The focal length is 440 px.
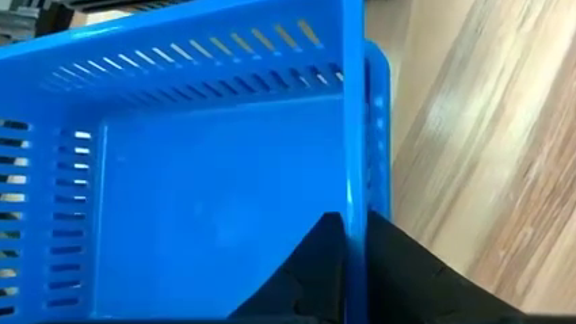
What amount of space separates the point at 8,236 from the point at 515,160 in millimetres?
231

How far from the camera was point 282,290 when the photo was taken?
67 millimetres

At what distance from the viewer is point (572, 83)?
0.20 meters

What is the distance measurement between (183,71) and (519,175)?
0.17 meters

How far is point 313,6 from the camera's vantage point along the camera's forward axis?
0.378ft

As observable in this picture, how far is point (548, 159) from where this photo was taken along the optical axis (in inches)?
8.11

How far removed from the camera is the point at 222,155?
0.19m

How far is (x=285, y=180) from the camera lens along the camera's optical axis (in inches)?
6.86

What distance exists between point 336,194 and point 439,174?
0.285ft

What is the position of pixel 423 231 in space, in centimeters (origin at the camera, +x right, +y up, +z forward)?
(7.1, -3.6, 22.7)

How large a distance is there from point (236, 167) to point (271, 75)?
4.5 centimetres

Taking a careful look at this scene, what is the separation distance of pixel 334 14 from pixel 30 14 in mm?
292

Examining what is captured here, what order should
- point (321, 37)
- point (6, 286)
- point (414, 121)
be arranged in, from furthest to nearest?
1. point (414, 121)
2. point (6, 286)
3. point (321, 37)

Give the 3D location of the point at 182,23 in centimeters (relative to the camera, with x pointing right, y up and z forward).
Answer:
(-3.1, 4.1, 13.0)

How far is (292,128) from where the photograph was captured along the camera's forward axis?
0.17 metres

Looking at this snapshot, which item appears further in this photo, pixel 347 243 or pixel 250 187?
pixel 250 187

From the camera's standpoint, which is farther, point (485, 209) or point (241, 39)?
point (485, 209)

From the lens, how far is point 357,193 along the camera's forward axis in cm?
9.3

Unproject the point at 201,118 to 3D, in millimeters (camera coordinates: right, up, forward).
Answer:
(-38, 19, 194)

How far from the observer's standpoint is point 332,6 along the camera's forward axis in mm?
114

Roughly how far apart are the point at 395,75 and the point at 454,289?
0.19 meters

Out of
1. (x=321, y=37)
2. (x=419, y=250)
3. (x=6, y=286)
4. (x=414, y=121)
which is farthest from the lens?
(x=414, y=121)

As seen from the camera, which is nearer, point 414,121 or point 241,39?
point 241,39
